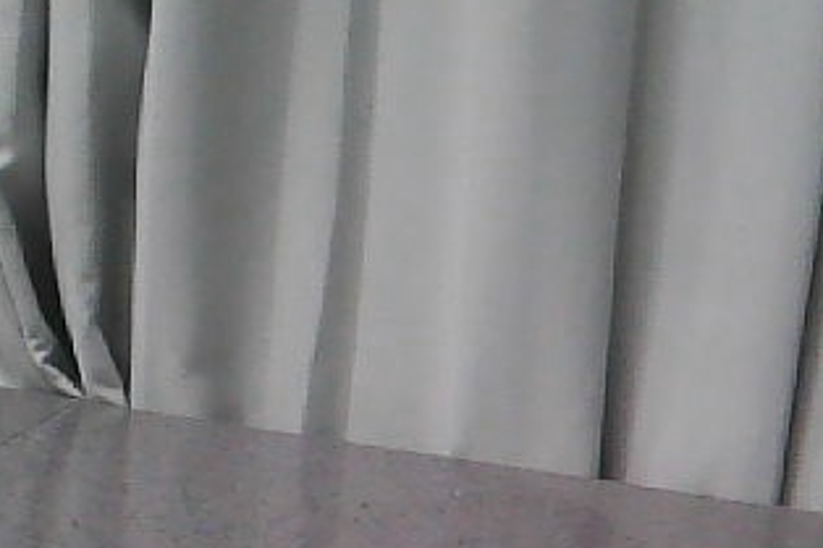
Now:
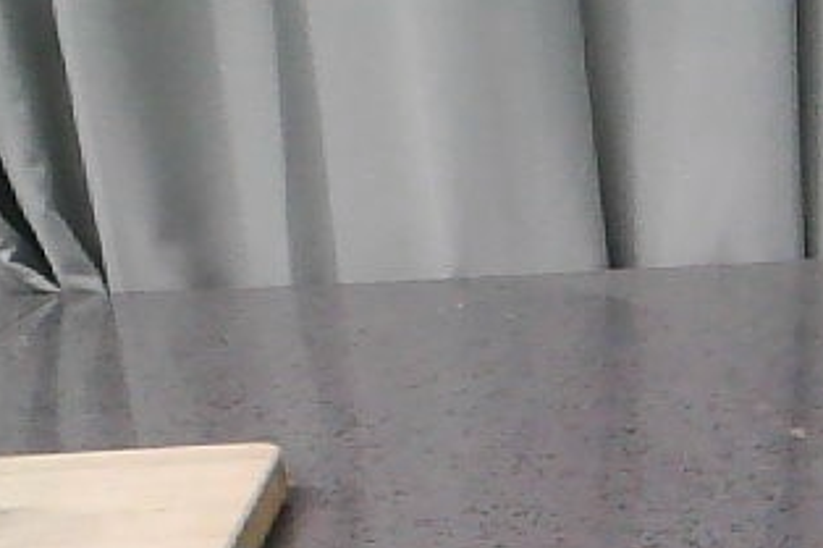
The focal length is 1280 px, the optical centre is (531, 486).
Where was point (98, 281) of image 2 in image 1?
[121, 395]
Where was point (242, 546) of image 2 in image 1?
out of view
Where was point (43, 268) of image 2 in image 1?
[72, 374]
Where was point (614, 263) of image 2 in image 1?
[604, 473]
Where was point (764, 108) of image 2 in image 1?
[765, 366]
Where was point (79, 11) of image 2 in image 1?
[161, 158]
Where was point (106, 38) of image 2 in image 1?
[180, 185]
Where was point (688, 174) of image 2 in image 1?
[686, 408]
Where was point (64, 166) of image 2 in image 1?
[113, 287]
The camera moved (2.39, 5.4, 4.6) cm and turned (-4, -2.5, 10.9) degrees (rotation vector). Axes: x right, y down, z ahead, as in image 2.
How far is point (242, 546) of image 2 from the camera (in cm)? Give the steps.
Match in image 1: out of view, so can't triangulate
Estimated depth ≈ 37.9 cm
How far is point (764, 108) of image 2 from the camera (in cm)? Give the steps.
Match in image 1: (765, 366)
Lens distortion: small
Corrected for the turn = (765, 366) rotated by (4, 2.5, -10.9) degrees = (790, 226)
Disparity in y = 226 - 108 = 118 px
Pixels from centre = 226 - 486 = -260 px
Depth = (focal length · move down - pixels from centre · move ahead) / disparity = (1280 · 5.4 - (-260) · 4.6) / 118 = (6912 - (-1196)) / 118 = 8108 / 118 = 68.7 cm
